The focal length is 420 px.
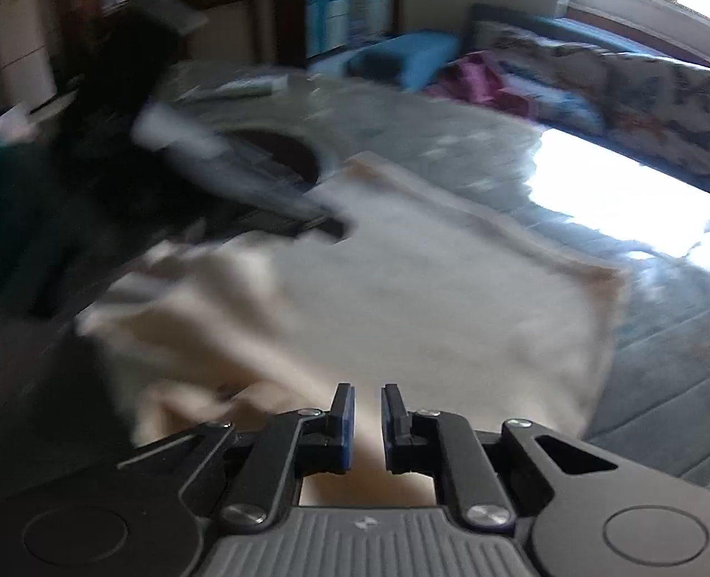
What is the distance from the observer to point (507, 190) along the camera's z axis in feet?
1.261

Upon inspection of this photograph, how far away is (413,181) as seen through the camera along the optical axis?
38.7 centimetres

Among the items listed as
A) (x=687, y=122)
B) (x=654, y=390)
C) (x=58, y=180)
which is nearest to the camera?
(x=58, y=180)

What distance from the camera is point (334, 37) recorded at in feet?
10.035

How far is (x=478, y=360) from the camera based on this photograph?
9.36 inches

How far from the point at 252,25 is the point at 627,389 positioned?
2713 millimetres

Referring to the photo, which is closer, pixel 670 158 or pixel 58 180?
pixel 58 180

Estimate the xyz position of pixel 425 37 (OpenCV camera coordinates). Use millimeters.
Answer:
(280, -1030, 1450)

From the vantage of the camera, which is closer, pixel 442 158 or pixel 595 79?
pixel 442 158

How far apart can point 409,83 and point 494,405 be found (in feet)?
4.169

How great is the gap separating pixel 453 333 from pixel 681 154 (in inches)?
65.86

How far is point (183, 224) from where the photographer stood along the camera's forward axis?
0.183 m

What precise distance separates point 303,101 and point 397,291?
39.9cm

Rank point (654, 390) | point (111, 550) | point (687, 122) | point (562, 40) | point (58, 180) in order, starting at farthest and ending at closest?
point (562, 40), point (687, 122), point (654, 390), point (58, 180), point (111, 550)

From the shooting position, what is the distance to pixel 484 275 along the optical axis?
0.289 meters

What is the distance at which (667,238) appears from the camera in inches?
13.29

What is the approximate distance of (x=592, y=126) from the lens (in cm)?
129.6

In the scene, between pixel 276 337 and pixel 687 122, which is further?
pixel 687 122

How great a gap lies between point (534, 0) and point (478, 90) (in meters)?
0.750

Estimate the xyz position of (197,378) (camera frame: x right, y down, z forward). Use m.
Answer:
(-0.091, 0.052, 0.224)

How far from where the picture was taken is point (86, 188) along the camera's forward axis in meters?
0.157

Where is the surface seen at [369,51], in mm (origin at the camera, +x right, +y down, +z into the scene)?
(44, -796, 1227)

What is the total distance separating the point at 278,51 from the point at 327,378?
263.9cm
